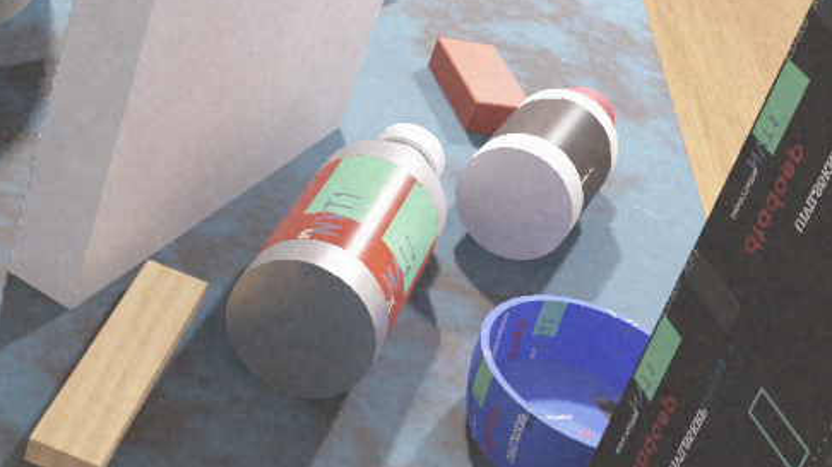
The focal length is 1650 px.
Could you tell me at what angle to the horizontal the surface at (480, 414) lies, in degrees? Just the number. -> 77
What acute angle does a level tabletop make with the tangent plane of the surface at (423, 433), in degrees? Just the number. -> 0
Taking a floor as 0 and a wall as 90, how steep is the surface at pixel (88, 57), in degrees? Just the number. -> 90
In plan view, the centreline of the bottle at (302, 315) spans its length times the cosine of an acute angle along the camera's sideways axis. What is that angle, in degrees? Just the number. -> 75
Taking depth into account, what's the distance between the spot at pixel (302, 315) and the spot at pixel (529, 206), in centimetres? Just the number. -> 15.0
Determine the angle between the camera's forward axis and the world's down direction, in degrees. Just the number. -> 59
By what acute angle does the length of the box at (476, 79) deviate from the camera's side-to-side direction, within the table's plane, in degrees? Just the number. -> 73
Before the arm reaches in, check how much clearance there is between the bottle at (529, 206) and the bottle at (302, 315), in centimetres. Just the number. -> 0.8
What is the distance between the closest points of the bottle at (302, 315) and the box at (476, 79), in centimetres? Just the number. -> 9.2
